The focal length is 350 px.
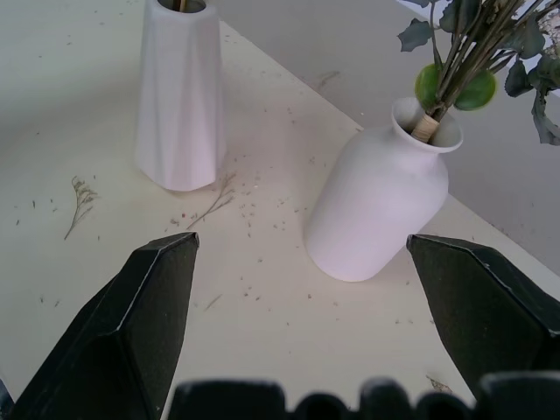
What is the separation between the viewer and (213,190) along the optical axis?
1.058 feet

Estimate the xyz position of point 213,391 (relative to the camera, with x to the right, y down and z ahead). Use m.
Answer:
(-0.009, 0.027, 0.051)

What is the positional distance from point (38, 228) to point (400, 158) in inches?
10.43

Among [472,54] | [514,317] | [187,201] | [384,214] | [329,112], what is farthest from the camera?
[329,112]

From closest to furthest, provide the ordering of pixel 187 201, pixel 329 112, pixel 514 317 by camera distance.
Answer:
pixel 514 317 < pixel 187 201 < pixel 329 112

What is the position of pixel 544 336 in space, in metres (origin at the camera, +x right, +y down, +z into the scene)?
(0.046, 0.022, 0.059)

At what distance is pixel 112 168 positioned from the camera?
1.013 ft

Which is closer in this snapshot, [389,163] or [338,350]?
[389,163]

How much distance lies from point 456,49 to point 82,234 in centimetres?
28.4

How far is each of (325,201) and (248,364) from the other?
12.9cm

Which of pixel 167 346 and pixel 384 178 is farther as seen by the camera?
pixel 384 178

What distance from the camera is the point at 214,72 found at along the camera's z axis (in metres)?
0.24

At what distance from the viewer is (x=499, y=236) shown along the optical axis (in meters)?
0.38

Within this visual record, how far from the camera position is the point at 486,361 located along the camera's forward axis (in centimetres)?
7.0

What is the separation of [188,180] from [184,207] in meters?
0.02

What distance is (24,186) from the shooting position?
279 mm

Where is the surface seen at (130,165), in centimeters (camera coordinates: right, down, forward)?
(-13.2, -3.9, 31.6)

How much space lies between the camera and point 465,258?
0.08 m

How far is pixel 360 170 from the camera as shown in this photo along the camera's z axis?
22.3 cm

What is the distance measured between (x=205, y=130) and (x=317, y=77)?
27.8cm

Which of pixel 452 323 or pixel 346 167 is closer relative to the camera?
pixel 452 323

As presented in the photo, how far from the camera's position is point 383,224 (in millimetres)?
232
